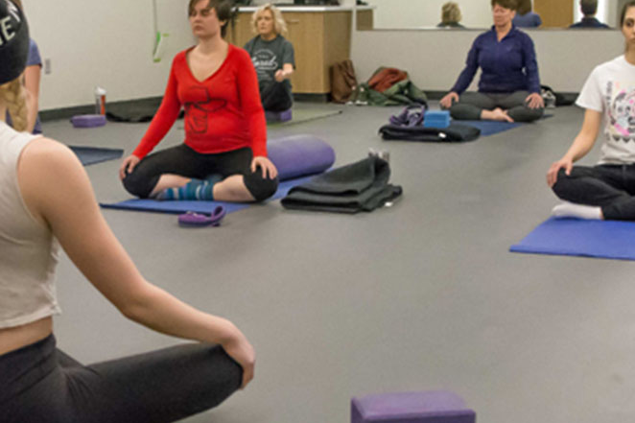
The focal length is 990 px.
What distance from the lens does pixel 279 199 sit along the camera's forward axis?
4.70 meters

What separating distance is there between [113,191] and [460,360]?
2.86 m

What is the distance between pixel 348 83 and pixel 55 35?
9.64 feet

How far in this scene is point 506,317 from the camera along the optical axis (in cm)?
286

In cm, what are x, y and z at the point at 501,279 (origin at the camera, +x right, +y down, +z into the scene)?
(61, 22, 325)

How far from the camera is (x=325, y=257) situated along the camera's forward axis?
11.8 ft

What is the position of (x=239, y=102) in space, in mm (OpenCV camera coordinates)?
(-356, -498, 4498)

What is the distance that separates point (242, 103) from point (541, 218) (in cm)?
142

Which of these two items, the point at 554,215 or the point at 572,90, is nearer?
the point at 554,215

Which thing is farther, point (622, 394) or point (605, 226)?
point (605, 226)

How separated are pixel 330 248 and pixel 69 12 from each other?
5.38 metres

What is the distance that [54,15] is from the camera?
8154 millimetres

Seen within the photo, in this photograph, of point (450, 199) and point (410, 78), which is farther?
point (410, 78)

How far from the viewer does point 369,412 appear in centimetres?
195

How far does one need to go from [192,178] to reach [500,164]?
1.90 m

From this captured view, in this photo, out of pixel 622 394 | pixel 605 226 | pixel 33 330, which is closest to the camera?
pixel 33 330

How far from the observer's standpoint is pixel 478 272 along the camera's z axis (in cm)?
335

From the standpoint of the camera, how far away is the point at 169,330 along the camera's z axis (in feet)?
5.78

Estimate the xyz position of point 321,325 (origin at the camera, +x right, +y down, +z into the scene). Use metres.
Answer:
(0.01, 0.33, 2.83)

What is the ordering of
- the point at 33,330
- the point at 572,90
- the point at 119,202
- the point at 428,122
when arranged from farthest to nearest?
the point at 572,90
the point at 428,122
the point at 119,202
the point at 33,330

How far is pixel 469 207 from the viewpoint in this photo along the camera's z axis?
446cm

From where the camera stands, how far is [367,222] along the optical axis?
419 centimetres

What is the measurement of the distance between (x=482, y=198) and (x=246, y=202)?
1116mm
